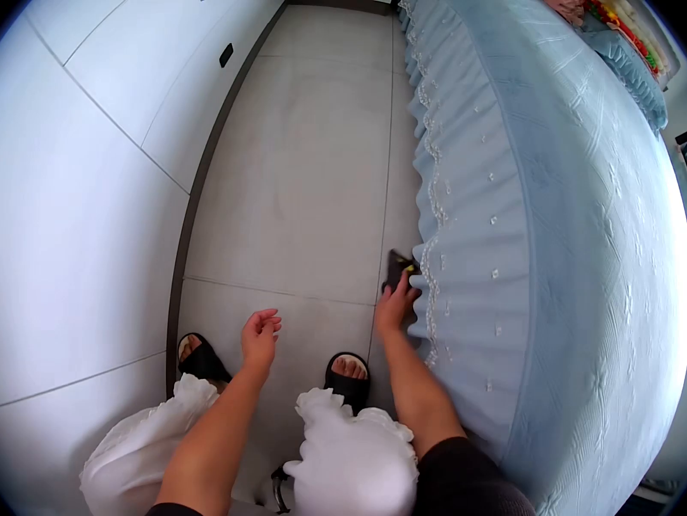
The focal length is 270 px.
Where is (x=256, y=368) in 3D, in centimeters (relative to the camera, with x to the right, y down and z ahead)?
(-13.6, 17.2, 37.4)

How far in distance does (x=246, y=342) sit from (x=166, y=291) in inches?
9.02

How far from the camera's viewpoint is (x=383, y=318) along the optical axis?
1.812 ft

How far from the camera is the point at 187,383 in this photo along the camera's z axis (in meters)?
0.37

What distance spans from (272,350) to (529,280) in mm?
408

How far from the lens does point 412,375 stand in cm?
37.5

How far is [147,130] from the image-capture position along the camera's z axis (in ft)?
1.02

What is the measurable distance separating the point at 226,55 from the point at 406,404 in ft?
2.74

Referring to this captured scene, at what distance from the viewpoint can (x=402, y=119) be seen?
71.8 cm

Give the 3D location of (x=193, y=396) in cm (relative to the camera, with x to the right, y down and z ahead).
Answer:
(-25.5, 23.3, 35.2)

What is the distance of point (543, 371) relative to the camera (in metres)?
0.20

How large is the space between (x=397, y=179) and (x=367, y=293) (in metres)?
0.32

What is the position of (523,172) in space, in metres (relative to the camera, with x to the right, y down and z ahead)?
(0.236, -0.113, 0.275)

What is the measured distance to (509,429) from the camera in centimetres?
21.8

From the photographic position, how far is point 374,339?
612 mm

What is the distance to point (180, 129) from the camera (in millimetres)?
410

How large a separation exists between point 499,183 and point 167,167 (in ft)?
1.85

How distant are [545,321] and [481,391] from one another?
13.2cm
